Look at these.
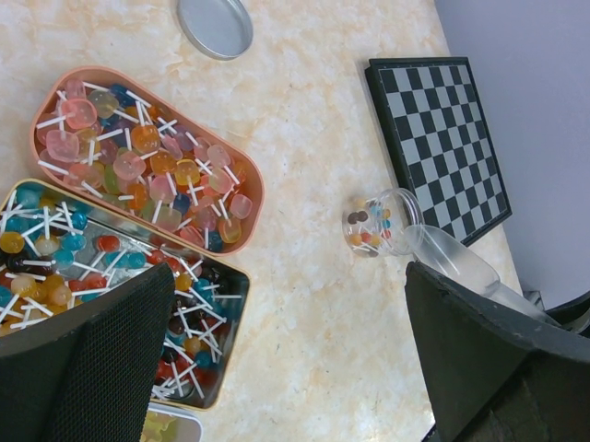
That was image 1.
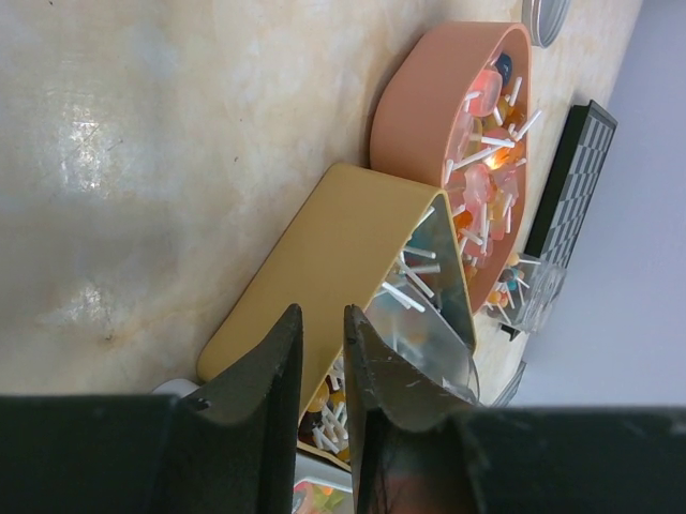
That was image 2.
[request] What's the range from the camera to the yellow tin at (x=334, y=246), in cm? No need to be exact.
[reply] 18 cm
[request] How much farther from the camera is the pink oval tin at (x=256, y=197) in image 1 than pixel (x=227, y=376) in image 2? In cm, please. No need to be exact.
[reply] 29 cm
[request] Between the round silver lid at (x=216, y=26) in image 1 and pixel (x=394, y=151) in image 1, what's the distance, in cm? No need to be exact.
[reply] 30 cm
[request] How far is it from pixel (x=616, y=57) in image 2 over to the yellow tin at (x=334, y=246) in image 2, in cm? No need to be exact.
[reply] 73 cm
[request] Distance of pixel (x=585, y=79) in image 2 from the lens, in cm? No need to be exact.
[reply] 58 cm
